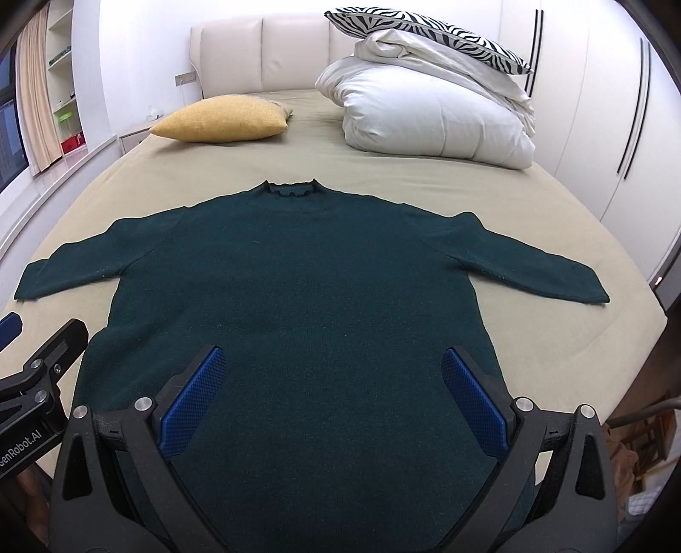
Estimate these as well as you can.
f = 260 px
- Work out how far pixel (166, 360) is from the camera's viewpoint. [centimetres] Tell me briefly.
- Pixel (166, 360) sits about 20.5 cm away.
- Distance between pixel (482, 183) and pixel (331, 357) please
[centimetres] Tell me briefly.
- Best guess: 55.6 cm.
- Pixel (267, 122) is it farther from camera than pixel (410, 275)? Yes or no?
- yes
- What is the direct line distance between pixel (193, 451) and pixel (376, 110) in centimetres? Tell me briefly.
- Straight line: 65.9 cm.
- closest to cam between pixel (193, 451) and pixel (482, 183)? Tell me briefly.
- The closer one is pixel (193, 451).
